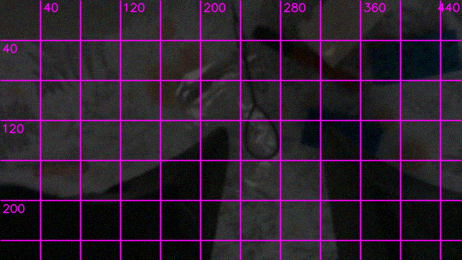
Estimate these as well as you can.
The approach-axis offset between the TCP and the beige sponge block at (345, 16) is 10.9 centimeters.
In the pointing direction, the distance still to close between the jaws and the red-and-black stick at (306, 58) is 10.8 centimeters.
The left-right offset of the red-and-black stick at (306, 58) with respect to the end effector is 2.6 centimeters right.
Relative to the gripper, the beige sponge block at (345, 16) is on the right.
